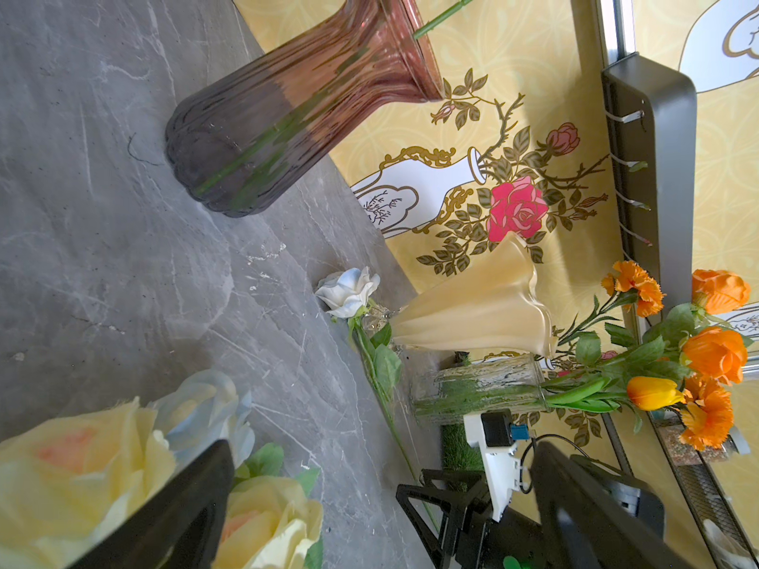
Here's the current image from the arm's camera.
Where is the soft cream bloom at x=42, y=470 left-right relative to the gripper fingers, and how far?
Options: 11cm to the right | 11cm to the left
11cm to the left
